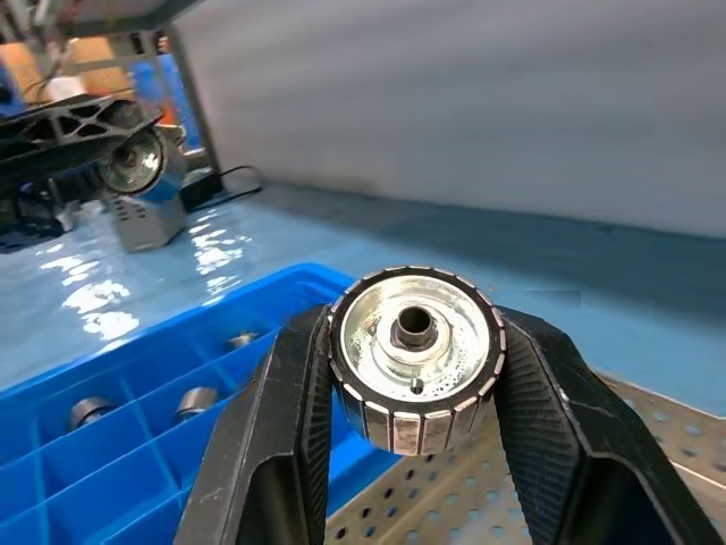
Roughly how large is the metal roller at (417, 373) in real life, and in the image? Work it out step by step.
Real span: about 3.7 cm
Endpoints: (415, 266), (420, 454)
Apparent span = sqrt((420 - 415)^2 + (454 - 266)^2) = 188 px
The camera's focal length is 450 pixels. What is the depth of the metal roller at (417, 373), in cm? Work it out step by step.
Depth = focal length * real span / apparent span = 450 * 3.7 / 188 = 8.9 cm
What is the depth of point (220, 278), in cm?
56.8
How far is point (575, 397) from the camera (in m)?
0.06
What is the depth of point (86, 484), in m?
0.23
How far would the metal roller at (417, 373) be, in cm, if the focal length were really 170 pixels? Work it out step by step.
Depth = focal length * real span / apparent span = 170 * 3.7 / 188 = 3.3 cm
